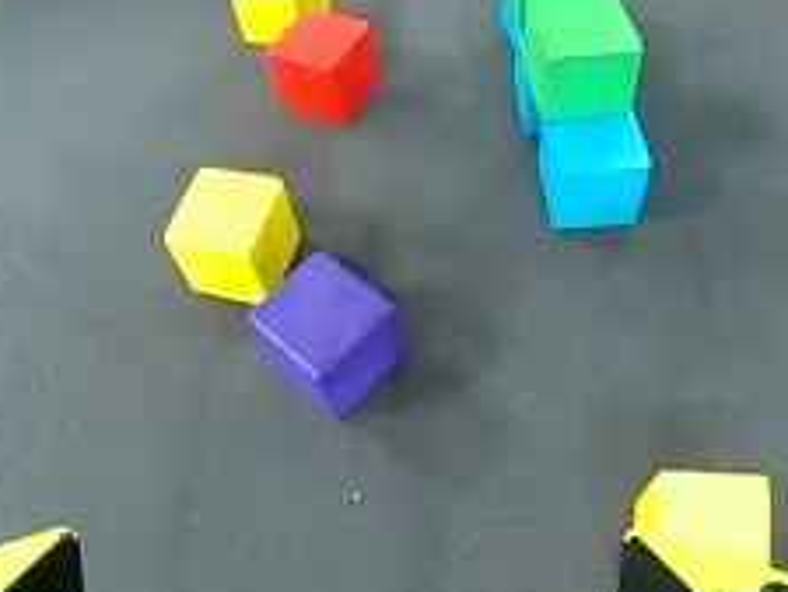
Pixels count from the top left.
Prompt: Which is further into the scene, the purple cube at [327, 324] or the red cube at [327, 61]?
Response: red cube

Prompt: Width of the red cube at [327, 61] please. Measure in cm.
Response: 4.0

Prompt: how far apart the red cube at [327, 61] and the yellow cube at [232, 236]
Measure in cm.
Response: 8.1

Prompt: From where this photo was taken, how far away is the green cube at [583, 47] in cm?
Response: 20.4

